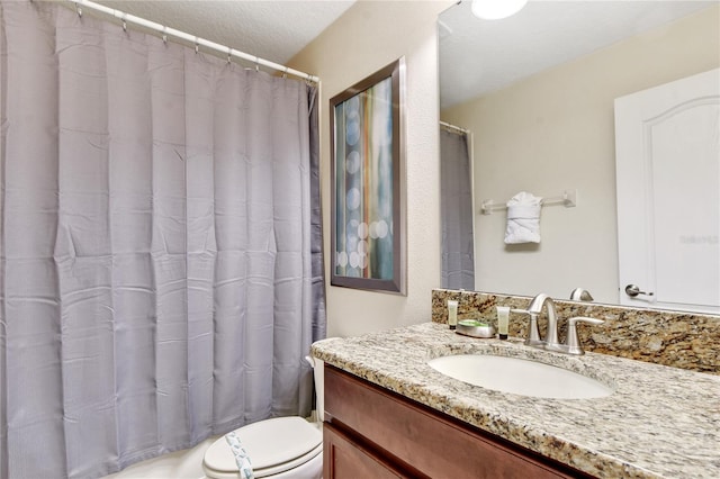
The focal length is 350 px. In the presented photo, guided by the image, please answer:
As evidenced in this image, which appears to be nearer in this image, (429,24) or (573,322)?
(573,322)

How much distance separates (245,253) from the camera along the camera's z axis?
166cm

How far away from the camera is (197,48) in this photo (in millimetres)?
1589

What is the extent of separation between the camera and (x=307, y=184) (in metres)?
1.85

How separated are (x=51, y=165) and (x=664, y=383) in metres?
1.89

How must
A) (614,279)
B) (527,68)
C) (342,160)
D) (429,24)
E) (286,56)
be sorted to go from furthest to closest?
1. (286,56)
2. (342,160)
3. (429,24)
4. (527,68)
5. (614,279)

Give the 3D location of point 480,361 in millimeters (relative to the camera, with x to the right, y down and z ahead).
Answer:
(327, 330, 951)

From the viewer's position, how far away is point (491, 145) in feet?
3.96

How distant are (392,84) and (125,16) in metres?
1.09

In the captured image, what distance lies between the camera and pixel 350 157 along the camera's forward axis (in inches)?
66.7

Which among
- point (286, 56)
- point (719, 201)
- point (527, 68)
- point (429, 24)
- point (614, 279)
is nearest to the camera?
point (719, 201)

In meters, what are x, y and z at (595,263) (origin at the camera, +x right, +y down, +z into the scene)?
(0.64, 0.07, 0.96)

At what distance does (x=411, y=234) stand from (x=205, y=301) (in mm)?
940

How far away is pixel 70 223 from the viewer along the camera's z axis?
128 centimetres

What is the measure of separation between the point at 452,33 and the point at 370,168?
596mm

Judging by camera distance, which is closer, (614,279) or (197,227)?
(614,279)

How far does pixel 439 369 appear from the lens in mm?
904

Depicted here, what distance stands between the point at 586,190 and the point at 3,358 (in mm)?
1923

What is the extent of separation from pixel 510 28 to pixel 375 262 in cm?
98

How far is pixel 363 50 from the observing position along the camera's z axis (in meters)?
1.62

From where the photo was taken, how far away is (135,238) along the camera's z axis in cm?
141

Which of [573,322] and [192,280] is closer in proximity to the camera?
[573,322]

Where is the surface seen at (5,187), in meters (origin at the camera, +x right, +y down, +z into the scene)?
(-1.20, -0.18, 1.19)
